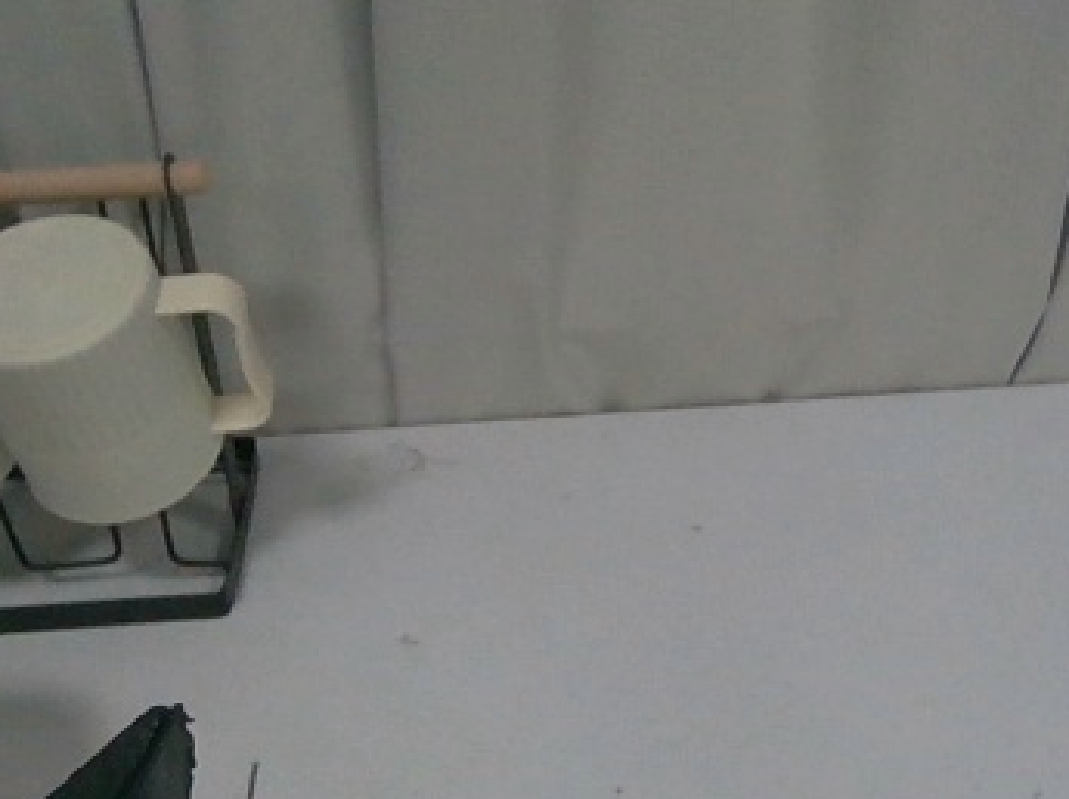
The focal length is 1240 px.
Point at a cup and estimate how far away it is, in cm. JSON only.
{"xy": [63, 326], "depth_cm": 42.5}
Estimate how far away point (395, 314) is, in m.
0.606
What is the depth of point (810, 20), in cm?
53.3
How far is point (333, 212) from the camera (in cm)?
56.7
